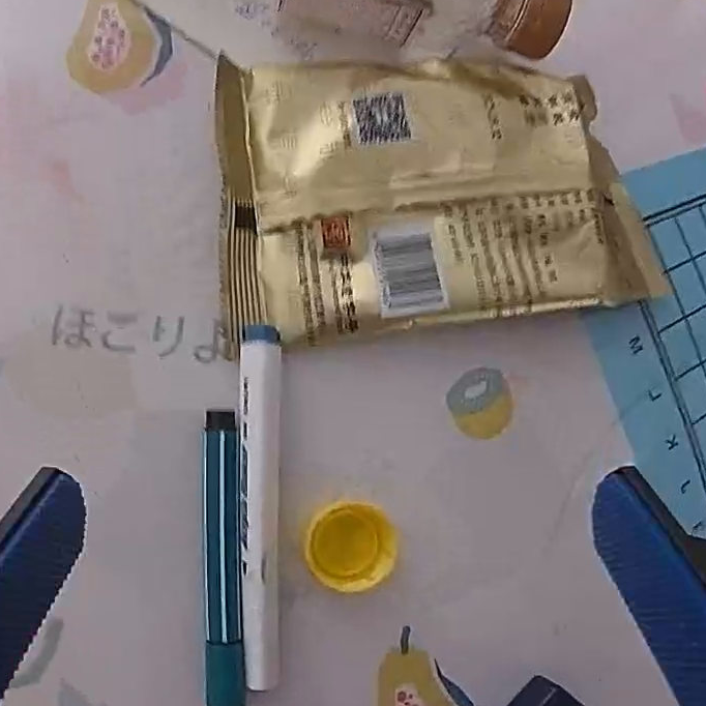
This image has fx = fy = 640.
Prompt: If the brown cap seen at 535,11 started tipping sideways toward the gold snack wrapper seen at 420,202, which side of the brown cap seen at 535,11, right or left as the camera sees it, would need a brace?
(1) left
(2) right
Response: 1

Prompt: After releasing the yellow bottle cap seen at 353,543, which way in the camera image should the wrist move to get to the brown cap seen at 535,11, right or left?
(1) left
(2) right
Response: 2

